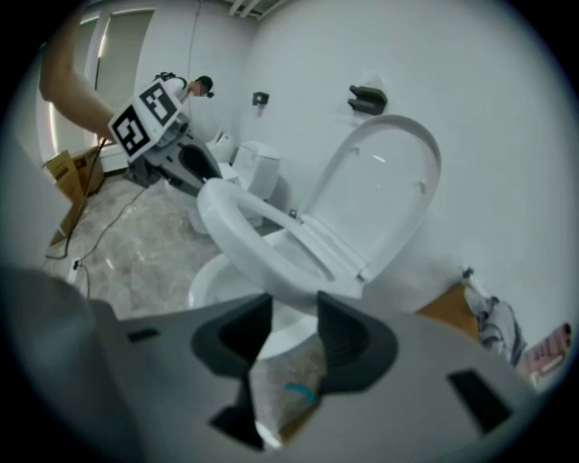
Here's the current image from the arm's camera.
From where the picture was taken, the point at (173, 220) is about 36.9 in away.
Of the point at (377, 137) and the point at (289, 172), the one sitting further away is the point at (289, 172).
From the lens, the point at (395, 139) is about 13.2 in away.
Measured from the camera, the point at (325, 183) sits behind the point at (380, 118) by 7.9 in.
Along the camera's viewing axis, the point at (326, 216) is 21.9 in out.
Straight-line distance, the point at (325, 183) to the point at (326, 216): 5.4 in.
